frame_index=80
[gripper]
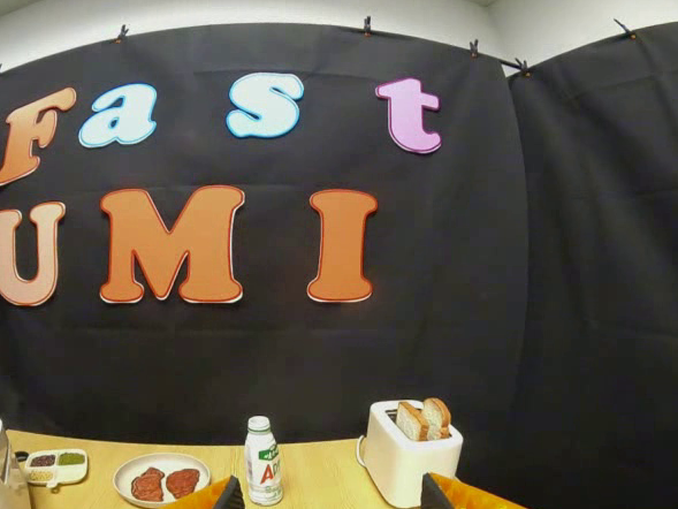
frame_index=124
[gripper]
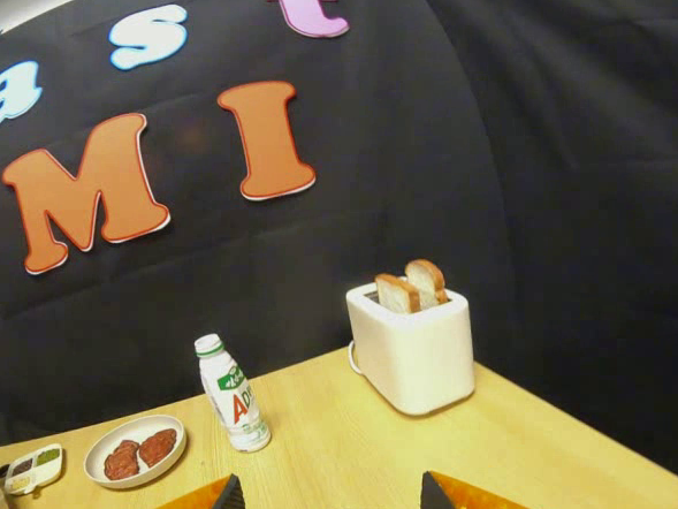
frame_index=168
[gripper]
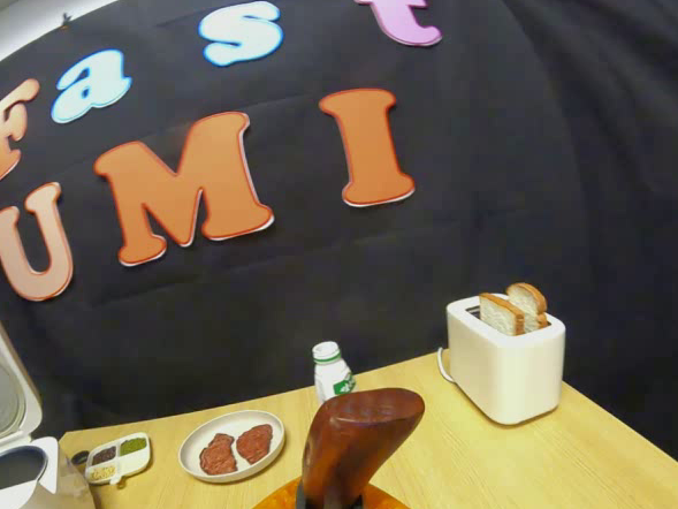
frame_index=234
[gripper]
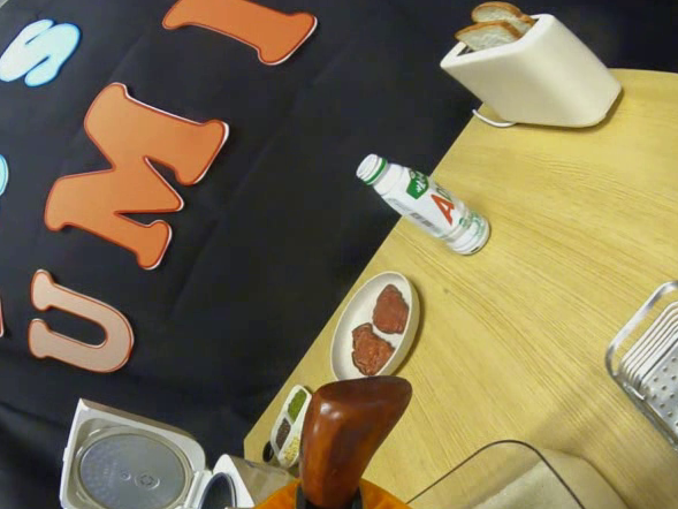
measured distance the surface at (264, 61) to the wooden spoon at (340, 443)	741 millimeters
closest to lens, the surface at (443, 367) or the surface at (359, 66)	the surface at (443, 367)
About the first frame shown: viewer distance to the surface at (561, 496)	609 millimeters
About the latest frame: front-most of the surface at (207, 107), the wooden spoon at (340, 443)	the wooden spoon at (340, 443)
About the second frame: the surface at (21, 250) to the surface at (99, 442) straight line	502 millimeters
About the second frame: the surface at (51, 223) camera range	609 millimeters
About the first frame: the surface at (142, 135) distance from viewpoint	799 millimeters
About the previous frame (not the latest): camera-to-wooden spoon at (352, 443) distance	84 millimeters
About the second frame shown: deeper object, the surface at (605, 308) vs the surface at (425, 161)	the surface at (425, 161)
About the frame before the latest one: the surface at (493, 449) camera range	408 millimeters
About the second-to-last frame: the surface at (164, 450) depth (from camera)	555 millimeters
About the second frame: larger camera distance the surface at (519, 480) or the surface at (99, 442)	the surface at (99, 442)
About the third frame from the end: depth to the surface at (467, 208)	890 millimeters
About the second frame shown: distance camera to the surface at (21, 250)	581 millimeters
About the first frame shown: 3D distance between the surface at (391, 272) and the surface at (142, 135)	765 millimeters
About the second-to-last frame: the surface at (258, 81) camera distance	732 millimeters
